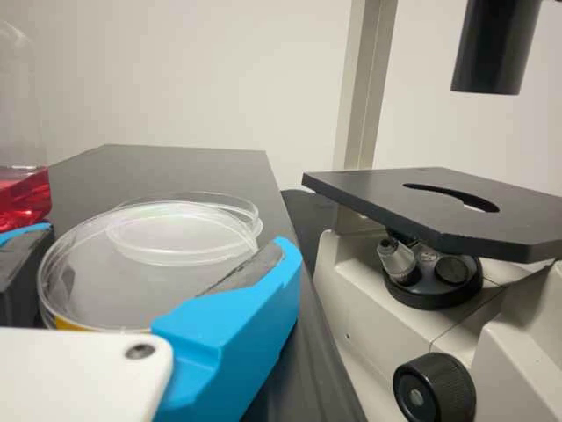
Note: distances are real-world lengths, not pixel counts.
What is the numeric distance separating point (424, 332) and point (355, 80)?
24.3 cm

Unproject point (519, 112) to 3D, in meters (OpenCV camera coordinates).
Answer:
(0.628, -0.256, 1.021)

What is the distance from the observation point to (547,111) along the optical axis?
1.014 metres

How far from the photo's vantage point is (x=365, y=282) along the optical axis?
0.344 m

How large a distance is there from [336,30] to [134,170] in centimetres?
73.0

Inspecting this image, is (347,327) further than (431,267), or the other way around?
(347,327)

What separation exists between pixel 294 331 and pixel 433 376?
0.133 m

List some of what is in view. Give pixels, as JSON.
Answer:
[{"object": "petri dish", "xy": [133, 281]}]

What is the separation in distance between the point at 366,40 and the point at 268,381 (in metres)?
0.343

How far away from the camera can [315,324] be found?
0.161 meters

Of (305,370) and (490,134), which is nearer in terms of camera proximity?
(305,370)

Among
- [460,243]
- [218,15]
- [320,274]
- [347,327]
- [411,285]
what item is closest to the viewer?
[460,243]

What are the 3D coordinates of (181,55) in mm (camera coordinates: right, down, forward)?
(-252, -388, 968)

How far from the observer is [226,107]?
1.009 meters

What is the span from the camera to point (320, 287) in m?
0.402

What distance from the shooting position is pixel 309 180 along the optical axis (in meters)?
0.339

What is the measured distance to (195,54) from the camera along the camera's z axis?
0.968 metres

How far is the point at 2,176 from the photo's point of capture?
220 millimetres
